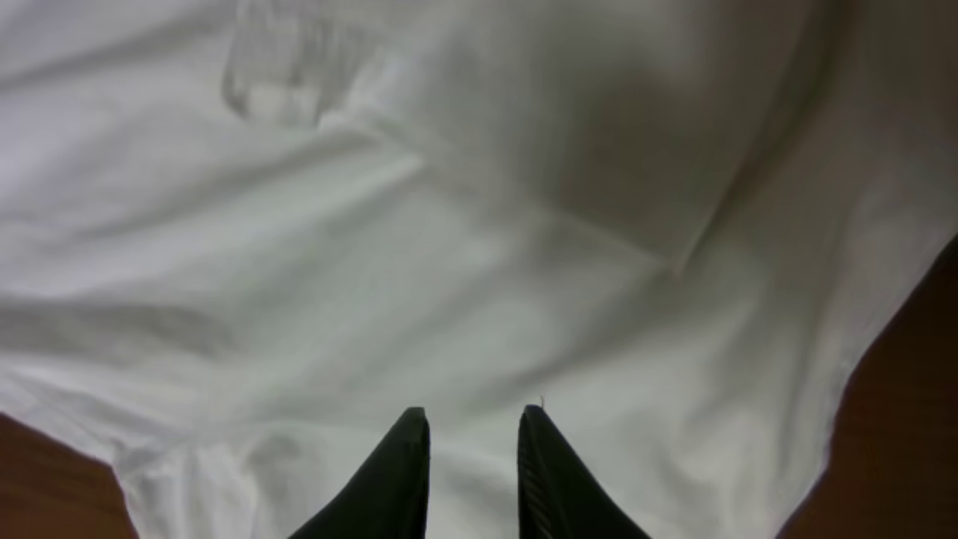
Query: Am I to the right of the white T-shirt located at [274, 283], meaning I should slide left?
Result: yes
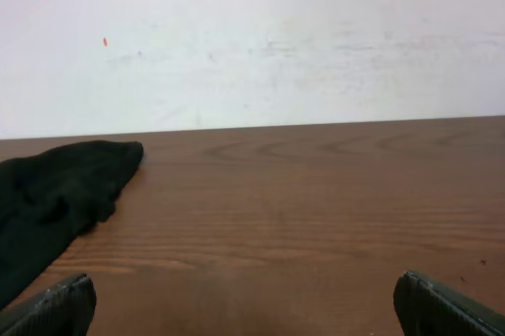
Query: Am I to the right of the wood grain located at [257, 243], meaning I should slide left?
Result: no
